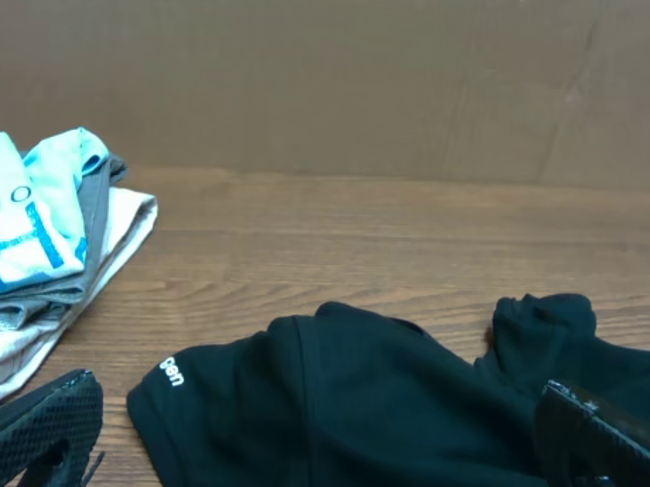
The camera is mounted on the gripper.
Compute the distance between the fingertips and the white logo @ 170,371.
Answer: Looks like 8.2 inches.
